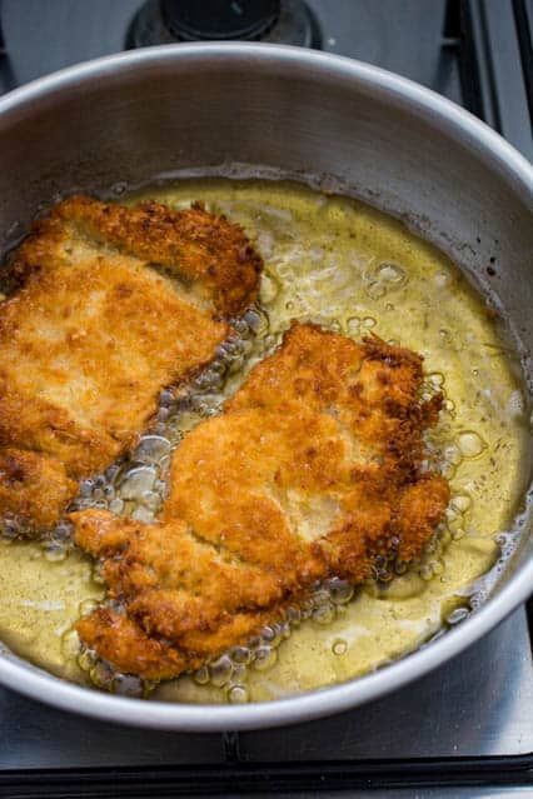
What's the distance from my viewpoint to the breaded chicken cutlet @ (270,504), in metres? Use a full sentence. Along the camera's viewing axis, the breaded chicken cutlet @ (270,504) is 0.535m out.
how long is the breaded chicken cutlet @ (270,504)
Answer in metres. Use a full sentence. The longest measurement of the breaded chicken cutlet @ (270,504) is around 0.155m.
